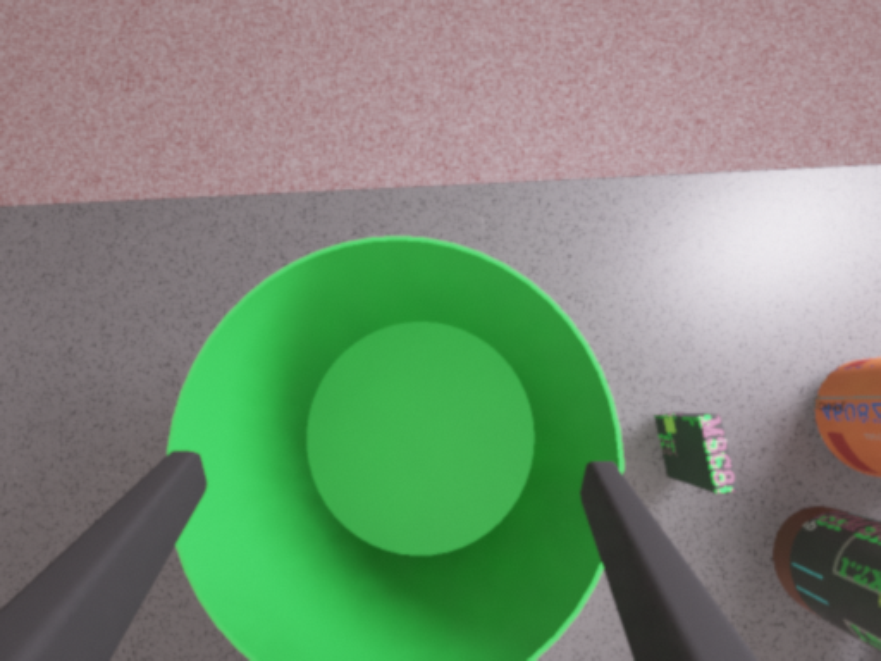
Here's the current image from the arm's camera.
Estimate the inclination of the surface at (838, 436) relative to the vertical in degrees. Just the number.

0

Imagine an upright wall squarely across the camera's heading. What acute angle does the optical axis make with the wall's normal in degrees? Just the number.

80

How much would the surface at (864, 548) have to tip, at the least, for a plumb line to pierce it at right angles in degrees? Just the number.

90

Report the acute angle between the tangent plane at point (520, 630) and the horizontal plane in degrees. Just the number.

86

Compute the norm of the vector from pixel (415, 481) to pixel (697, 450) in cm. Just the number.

17

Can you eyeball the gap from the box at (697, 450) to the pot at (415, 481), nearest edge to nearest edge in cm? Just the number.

7

